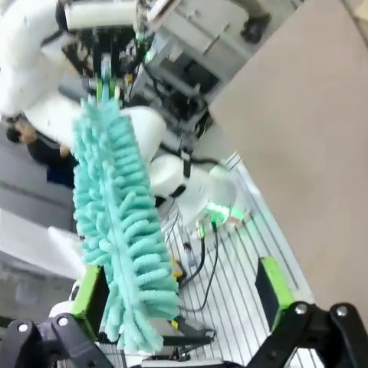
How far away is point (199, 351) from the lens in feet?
2.21

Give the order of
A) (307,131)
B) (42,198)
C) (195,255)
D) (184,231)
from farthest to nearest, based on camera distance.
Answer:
1. (42,198)
2. (184,231)
3. (195,255)
4. (307,131)

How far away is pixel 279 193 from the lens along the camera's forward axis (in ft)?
1.78

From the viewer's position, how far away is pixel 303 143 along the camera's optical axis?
0.54m

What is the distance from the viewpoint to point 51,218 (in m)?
2.95

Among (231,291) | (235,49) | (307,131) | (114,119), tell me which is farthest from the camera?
(235,49)

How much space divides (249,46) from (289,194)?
2299 mm

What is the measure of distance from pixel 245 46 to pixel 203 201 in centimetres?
216.0

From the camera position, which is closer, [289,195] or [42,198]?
[289,195]

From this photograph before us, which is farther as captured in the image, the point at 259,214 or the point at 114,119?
the point at 259,214

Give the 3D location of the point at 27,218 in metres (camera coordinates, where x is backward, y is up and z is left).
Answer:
(-2.760, -0.391, 1.758)

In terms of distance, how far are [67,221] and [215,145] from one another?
204.9cm

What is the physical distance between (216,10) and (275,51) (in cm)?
197.1

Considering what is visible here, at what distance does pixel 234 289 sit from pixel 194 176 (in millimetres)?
325

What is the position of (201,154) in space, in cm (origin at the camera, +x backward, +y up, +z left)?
(-214.4, 23.0, -14.1)

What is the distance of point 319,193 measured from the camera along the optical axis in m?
0.47

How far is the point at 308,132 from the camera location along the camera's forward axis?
1.747 ft

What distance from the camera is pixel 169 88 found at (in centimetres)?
236.1

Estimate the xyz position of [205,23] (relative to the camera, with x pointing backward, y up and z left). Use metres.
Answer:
(-2.254, 1.481, -0.220)

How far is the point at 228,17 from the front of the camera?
2270 mm

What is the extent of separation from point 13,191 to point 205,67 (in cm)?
249.6

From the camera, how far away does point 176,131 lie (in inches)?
87.82

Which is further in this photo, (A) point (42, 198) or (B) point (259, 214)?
(A) point (42, 198)
